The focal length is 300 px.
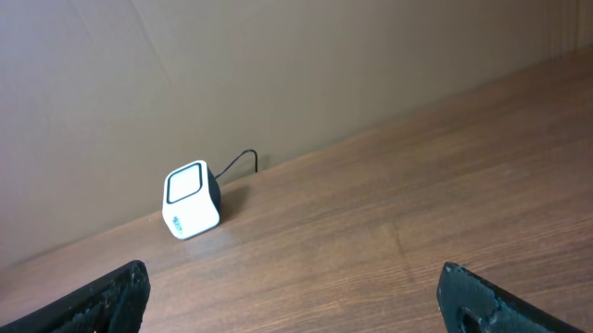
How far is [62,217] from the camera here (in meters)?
0.712

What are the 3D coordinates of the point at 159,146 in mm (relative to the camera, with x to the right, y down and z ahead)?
(-287, -41, 642)

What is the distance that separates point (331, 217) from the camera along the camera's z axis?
41.7 centimetres

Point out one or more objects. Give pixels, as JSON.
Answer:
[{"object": "black cable", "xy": [256, 160]}]

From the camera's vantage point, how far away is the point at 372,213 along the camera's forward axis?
15.38 inches

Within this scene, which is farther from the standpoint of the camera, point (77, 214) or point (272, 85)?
point (77, 214)

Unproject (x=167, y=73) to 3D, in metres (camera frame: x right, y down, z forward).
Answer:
(-0.244, -0.178, 0.578)

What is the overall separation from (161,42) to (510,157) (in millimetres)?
590

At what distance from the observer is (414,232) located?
33.4cm

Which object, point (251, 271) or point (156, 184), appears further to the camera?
point (156, 184)

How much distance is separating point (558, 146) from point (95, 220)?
0.886 meters

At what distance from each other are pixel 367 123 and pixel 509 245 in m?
0.389

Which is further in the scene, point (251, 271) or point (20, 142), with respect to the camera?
point (20, 142)

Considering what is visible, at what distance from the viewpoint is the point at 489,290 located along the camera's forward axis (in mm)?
72

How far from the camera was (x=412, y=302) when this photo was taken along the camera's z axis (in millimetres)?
265

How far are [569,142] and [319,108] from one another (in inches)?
15.26

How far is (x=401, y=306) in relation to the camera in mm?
266

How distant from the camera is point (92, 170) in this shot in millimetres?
662
